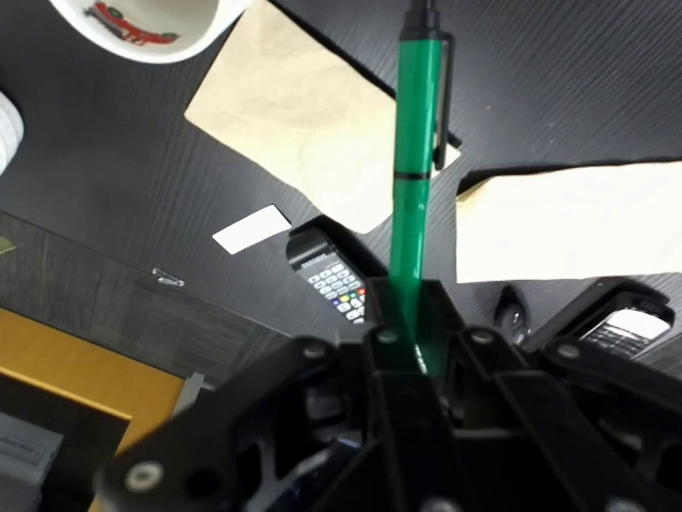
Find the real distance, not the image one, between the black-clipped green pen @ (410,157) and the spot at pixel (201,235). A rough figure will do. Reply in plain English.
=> Straight-line distance, the black-clipped green pen @ (410,157) to the spot at pixel (201,235): 34 cm.
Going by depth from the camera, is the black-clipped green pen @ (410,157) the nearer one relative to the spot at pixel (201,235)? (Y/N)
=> Y.
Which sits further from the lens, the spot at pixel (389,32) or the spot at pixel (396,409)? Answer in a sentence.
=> Of the spot at pixel (396,409) and the spot at pixel (389,32), the one farther from the camera is the spot at pixel (389,32).
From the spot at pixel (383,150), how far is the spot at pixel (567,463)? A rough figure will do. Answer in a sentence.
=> The 3D distance between the spot at pixel (383,150) and the spot at pixel (567,463) comes to 31 cm.
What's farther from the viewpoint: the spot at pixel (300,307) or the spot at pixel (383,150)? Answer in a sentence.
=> Comparing the spot at pixel (300,307) with the spot at pixel (383,150), the object at greater depth is the spot at pixel (300,307).
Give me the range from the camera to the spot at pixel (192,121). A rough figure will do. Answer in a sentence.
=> The estimated depth of the spot at pixel (192,121) from the camera is 37 cm.
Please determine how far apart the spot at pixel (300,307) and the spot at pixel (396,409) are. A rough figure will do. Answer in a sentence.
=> From the spot at pixel (300,307) to the spot at pixel (396,409) it is 41 cm.
